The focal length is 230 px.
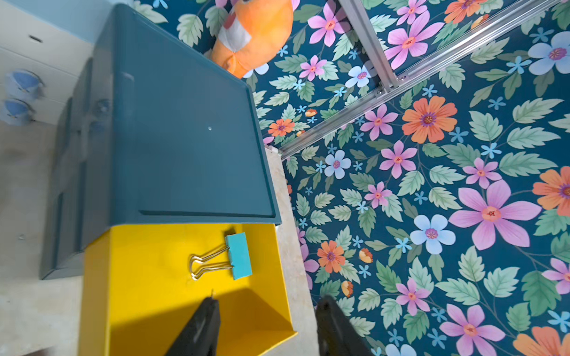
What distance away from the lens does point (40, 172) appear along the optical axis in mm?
290

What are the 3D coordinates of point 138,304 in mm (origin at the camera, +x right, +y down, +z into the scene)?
(-127, 103, 197)

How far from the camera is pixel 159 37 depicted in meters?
0.231

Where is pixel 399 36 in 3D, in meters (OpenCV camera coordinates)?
(0.260, -0.304, 0.543)

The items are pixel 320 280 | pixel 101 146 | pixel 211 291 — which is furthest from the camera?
pixel 320 280

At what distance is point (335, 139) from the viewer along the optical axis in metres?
0.777

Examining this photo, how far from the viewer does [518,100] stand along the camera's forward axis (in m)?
0.529

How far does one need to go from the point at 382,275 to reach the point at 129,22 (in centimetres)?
69.5

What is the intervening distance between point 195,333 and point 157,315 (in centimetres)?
17.2

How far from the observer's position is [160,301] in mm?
212

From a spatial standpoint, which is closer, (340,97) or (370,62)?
(370,62)

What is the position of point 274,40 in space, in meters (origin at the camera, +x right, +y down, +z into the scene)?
(-0.018, -0.200, 0.359)

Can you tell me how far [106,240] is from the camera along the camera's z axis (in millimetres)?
153

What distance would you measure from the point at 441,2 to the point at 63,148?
69.7 centimetres

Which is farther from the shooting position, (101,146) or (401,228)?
(401,228)

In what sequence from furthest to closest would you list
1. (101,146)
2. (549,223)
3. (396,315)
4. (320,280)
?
(320,280), (396,315), (549,223), (101,146)

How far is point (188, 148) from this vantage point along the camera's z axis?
0.216 m

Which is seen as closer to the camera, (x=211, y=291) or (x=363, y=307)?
(x=211, y=291)

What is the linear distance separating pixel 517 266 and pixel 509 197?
13.0 centimetres

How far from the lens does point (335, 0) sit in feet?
1.435

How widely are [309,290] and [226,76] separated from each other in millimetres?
650

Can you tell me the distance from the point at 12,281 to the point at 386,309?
0.704m

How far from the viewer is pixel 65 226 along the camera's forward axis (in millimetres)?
209
